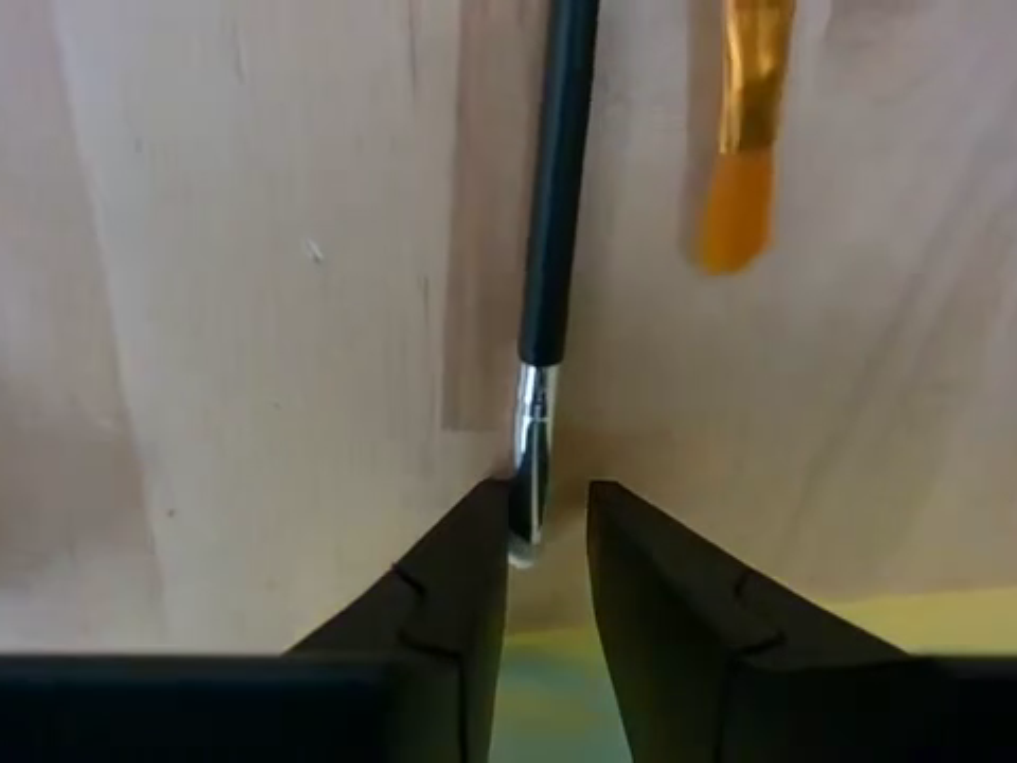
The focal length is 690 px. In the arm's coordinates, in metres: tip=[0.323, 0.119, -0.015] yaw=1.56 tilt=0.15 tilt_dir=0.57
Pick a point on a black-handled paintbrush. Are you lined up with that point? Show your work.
Black-handled paintbrush: pixel (551, 191)
Going straight down, the gripper lands at: (552, 507)
Gap right in the picture ≈ -0.003 m
Gap up in the picture ≈ 0.051 m
Picture right, in the arm's axes = (cos(yaw), sin(yaw)) = (cos(1.56), sin(1.56)) = (0.011, 1.000)
Picture up, in the arm's axes = (-sin(yaw), cos(yaw)) = (-1.000, 0.011)
Move = gap right * picture right + gap up * picture up = -0.003 * (0.011, 1.000) + 0.051 * (-1.000, 0.011) = (-0.051, -0.002) m
Goal = tip + move = (0.323, 0.119) + (-0.051, -0.002) = (0.272, 0.117) m
Length of the move = sqrt((-0.051)^2 + (-0.002)^2) = 0.051 m
Lined up (within 0.02 m)? 0.051 >= 0.02, so no
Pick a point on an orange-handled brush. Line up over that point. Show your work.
Orange-handled brush: pixel (744, 128)
Going straight down, the gripper lands at: (552, 507)
Gap right in the picture ≈ 0.021 m
Gap up in the picture ≈ 0.057 m
Picture right, in the arm's axes = (cos(yaw), sin(yaw)) = (cos(1.56), sin(1.56)) = (0.011, 1.000)
Picture up, in the arm's axes = (-sin(yaw), cos(yaw)) = (-1.000, 0.011)
Move = gap right * picture right + gap up * picture up = 0.021 * (0.011, 1.000) + 0.057 * (-1.000, 0.011) = (-0.057, 0.022) m
Goal = tip + move = (0.323, 0.119) + (-0.057, 0.022) = (0.266, 0.141) m
Length of the move = sqrt((-0.057)^2 + 0.022^2) = 0.061 m
Lined up before the move (within 0.02 m)? 0.061 >= 0.02, so no
